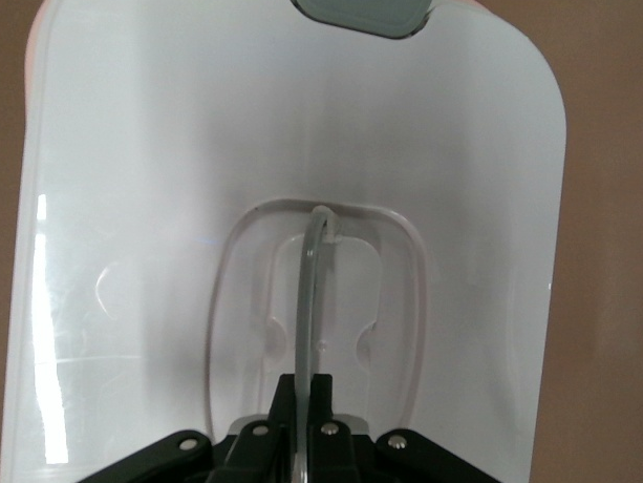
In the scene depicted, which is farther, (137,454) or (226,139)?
(226,139)

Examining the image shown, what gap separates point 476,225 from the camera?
0.245 meters

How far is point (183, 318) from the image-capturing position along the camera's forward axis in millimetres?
206

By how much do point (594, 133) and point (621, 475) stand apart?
334 mm

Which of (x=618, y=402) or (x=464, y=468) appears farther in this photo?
(x=618, y=402)

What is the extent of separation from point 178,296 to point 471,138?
0.618 feet

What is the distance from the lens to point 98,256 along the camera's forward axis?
0.195m

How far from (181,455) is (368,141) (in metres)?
0.177

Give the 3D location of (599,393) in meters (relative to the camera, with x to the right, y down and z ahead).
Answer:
(0.270, 0.147, 0.385)

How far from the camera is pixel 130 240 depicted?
0.200m

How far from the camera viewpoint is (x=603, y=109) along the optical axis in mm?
366

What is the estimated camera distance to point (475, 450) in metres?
0.239

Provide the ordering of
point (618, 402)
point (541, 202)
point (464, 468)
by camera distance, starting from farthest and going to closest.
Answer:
1. point (618, 402)
2. point (541, 202)
3. point (464, 468)

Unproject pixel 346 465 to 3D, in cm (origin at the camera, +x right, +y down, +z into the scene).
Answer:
(0.6, 5.3, 9.4)

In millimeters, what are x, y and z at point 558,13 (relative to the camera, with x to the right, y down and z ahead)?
(204, -196, 344)

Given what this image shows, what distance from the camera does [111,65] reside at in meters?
0.195

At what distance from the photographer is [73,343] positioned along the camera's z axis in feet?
0.633

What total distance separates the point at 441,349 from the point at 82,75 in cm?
23.7

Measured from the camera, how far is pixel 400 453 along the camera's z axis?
0.104m

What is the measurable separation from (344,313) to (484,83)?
0.160 meters

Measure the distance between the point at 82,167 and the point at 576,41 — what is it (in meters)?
0.399

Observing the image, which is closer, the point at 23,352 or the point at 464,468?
the point at 464,468

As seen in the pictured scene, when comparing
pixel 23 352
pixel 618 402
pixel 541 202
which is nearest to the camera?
pixel 23 352
